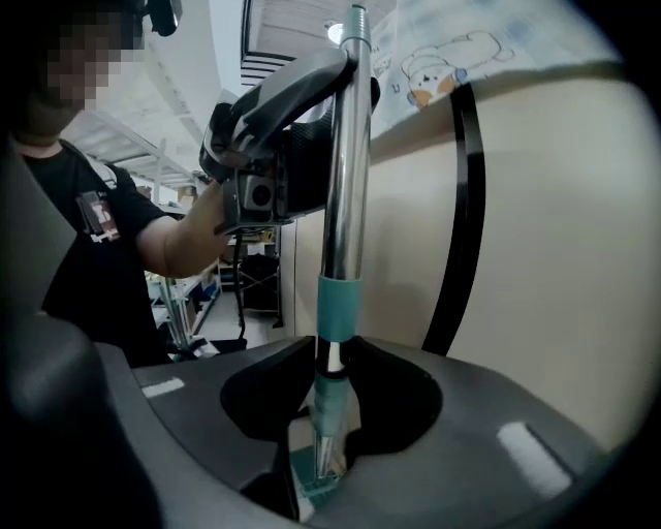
Camera distance of the surface at column 243, row 341?

1.30 meters from the camera.

Work out which of the surface at column 232, row 168 and the surface at column 390, row 169 is closer to the camera.

The surface at column 232, row 168, I think.

i need the depth for the surface at column 221, row 262

Somewhere near 2.49 meters.

